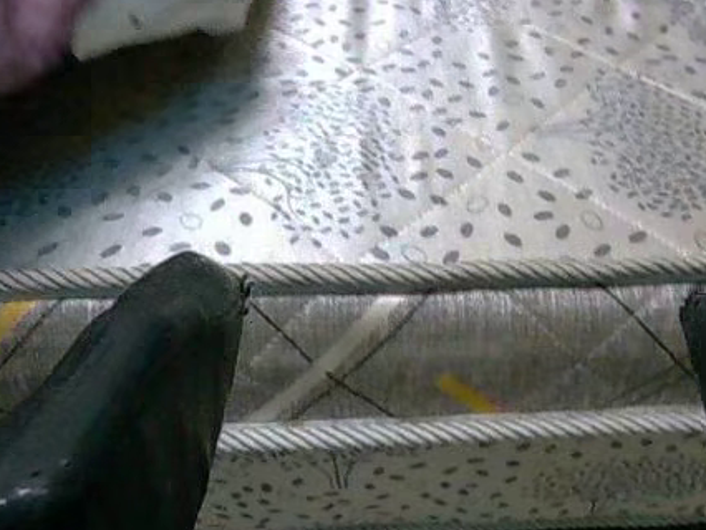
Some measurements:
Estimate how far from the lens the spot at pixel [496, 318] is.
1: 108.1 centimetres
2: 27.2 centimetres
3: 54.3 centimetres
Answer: 2
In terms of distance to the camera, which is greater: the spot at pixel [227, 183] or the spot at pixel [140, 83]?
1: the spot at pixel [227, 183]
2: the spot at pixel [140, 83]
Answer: 2
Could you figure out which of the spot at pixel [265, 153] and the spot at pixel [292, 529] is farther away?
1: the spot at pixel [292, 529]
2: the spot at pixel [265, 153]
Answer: 1
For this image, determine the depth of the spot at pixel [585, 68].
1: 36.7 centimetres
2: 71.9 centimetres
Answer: 1
